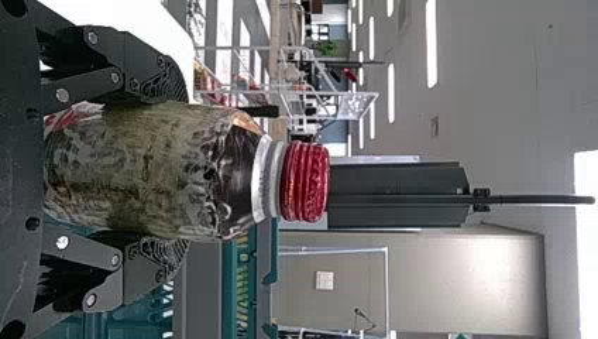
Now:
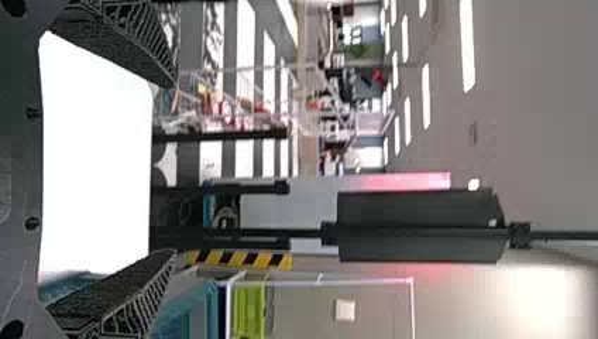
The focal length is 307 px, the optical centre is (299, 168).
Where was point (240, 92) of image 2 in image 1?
[218, 77]
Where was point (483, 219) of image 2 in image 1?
[452, 187]
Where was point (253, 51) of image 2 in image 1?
[230, 36]
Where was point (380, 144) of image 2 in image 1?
[344, 139]
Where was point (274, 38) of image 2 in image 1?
[249, 28]
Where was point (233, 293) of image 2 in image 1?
hidden
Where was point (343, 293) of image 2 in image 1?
[322, 264]
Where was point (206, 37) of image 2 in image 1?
[190, 18]
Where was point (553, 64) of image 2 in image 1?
[504, 65]
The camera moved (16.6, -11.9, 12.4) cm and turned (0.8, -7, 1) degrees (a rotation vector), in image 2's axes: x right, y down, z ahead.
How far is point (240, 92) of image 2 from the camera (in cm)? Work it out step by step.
Match in image 1: (218, 77)
Lens distortion: small
Without the rotation = (218, 77) rotated by (-0.8, 7, -1) degrees = (256, 85)
Shift in x = 256 - 240 = 16 px
Pixels from centre = 256 - 299 = -43 px
Depth = (focal length * move right - pixels from centre * move ahead) / shift = (307 * 16.6 - (-43) * 12.4) / 16 = (5096.2 - (-533.2)) / 16 = 5629.4 / 16 = 351.8 cm
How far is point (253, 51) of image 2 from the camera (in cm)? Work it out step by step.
Match in image 1: (230, 36)
Lens distortion: small
Without the rotation = (230, 36) rotated by (-0.8, 7, -1) degrees = (267, 44)
Shift in x = 267 - 253 = 14 px
Pixels from centre = 267 - 299 = -32 px
Depth = (focal length * move right - pixels from centre * move ahead) / shift = (307 * 16.6 - (-32) * 12.4) / 14 = (5096.2 - (-396.8)) / 14 = 5493 / 14 = 392.4 cm
